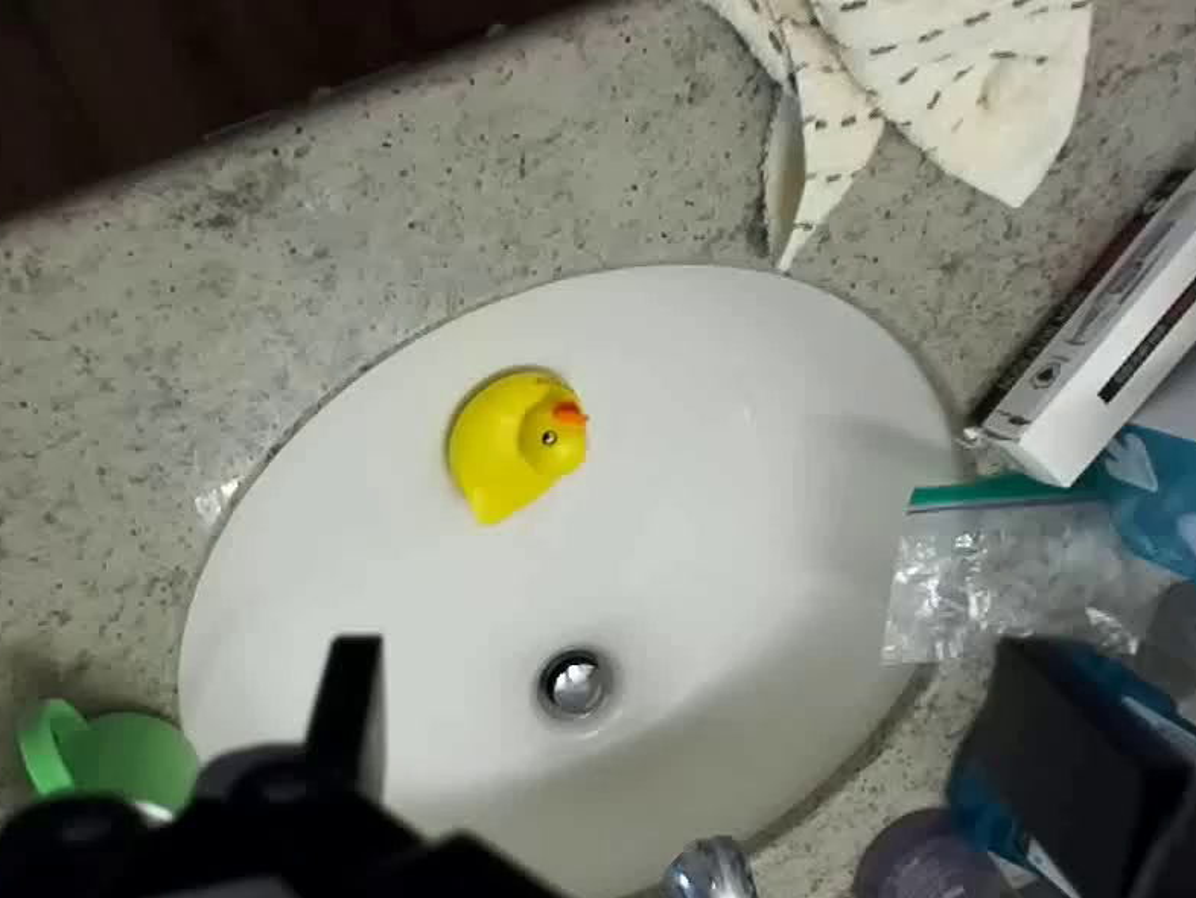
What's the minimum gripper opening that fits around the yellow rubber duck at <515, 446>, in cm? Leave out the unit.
6.9
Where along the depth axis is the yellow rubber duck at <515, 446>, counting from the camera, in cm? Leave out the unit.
52.5
